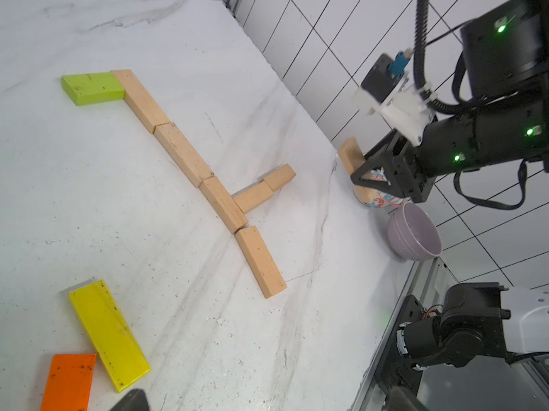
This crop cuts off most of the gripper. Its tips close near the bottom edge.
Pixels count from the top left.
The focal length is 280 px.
the green block at (92, 87) offset left or right of the gripper	Left: 0.20 metres.
the yellow block at (100, 315) L-R distance from jaws	Left: 0.14 metres.
gripper advance to level with the orange block at (67, 391)	0.08 metres.
lateral correction for the orange block at (67, 391)	Left.
